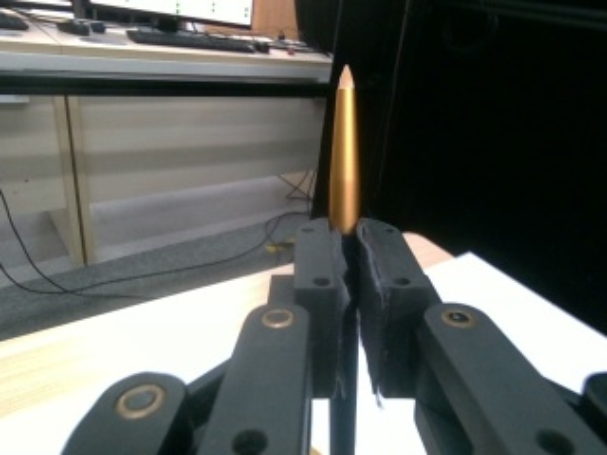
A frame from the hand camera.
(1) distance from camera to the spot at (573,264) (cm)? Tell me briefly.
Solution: The spot at (573,264) has a depth from the camera of 104 centimeters.
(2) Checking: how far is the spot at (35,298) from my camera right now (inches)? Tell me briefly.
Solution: Seen from the camera, the spot at (35,298) lies at a depth of 52 inches.
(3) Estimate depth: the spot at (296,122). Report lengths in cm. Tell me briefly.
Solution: The z-distance from the camera to the spot at (296,122) is 173 centimeters.
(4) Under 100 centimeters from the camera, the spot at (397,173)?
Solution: nope
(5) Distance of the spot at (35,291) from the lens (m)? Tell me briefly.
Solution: Along the camera's viewing axis, the spot at (35,291) is 1.34 meters out.
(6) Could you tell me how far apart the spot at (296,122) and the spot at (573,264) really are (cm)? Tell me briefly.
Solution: Straight-line distance, the spot at (296,122) to the spot at (573,264): 113 centimeters.
